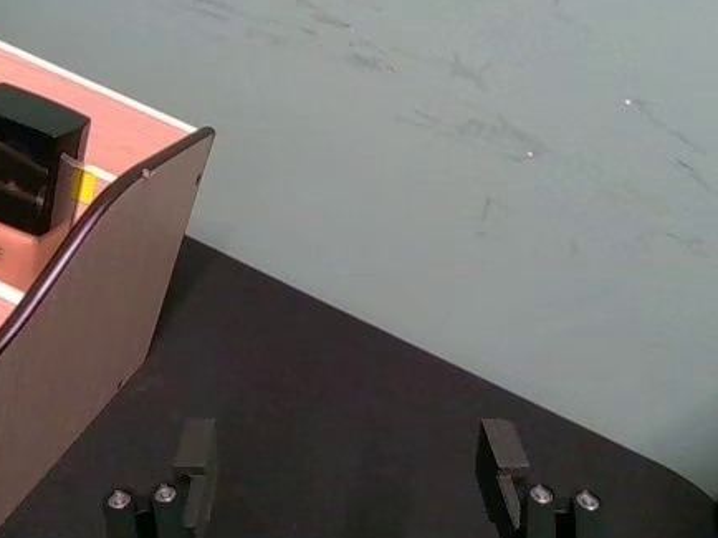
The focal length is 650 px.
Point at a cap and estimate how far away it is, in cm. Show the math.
Position in the image: (19, 144)
Endpoints: (4, 222), (28, 91)
Size in pixels = √((28 − 4)² + (222 − 91)²) = 133 px
Actual size ≈ 4.7 cm
Distance from the camera = focal length × actual size ÷ size in pixels = 650 × 4.7 ÷ 133 = 23.0 cm
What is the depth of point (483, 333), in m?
0.469
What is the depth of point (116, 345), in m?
0.292
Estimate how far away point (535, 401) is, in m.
0.478
